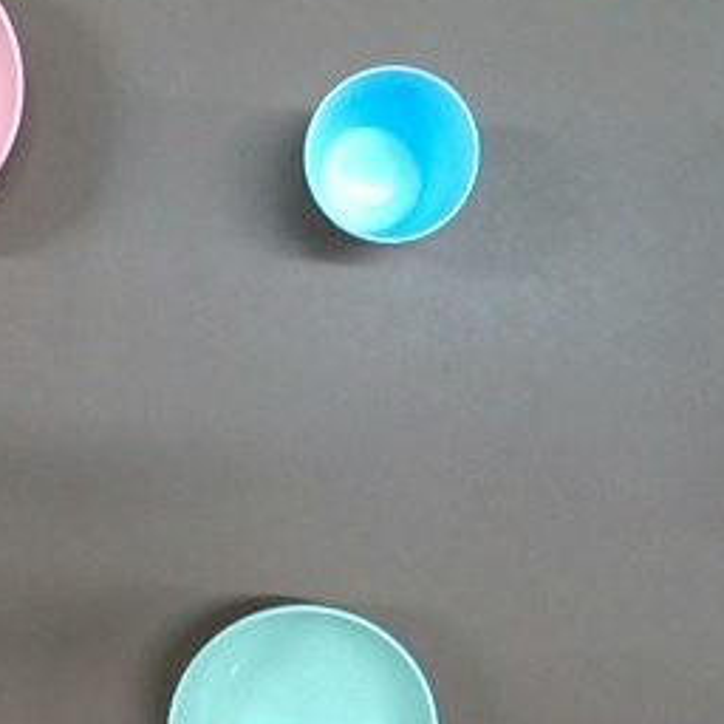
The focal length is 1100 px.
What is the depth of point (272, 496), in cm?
58.2
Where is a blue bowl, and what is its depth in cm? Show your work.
Position in the image: (391, 139)
Opposite edges: (304, 154), (479, 154)
Size in the image = 479 - 304 = 175 px
Actual size ≈ 8.3 cm
Distance from the camera = focal length * actual size / size in the image = 1100 * 8.3 / 175 = 52.2 cm
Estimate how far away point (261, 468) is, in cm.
58.0
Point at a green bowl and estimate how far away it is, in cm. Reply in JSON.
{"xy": [304, 719], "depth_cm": 59.5}
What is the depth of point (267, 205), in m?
0.56
